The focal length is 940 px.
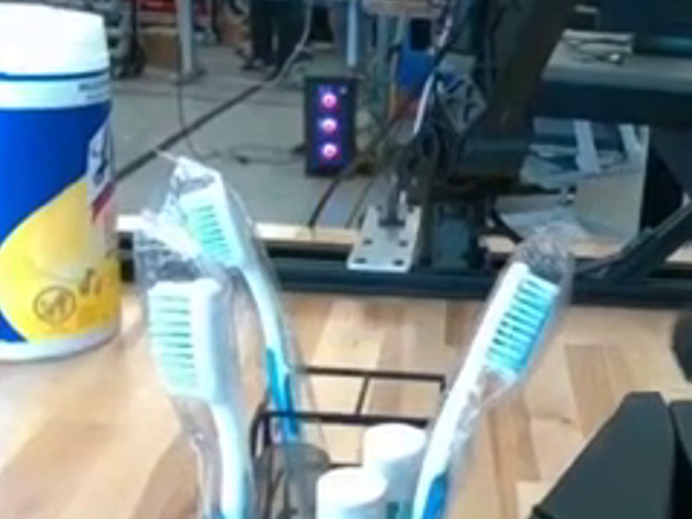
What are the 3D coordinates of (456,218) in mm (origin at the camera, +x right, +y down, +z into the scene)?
(95, -34, 802)

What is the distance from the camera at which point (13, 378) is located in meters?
0.686

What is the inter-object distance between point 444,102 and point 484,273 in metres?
0.186

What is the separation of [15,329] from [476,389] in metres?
0.487

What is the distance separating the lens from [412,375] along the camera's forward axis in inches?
25.36

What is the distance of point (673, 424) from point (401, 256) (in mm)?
726

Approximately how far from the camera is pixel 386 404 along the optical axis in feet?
2.080

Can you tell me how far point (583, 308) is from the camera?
32.42 inches

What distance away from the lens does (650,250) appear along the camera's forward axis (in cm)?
84.4

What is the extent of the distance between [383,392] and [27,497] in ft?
0.725

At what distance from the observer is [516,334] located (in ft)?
0.897

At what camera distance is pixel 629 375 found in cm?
68.6

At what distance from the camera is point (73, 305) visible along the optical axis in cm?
70.9

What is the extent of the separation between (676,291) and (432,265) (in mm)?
224

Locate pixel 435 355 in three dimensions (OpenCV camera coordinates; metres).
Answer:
(0.070, 0.073, 0.719)

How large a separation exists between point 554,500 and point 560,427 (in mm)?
551

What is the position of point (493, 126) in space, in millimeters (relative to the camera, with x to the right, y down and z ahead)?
(111, -99, 698)

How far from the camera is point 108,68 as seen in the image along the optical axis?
68.9 centimetres
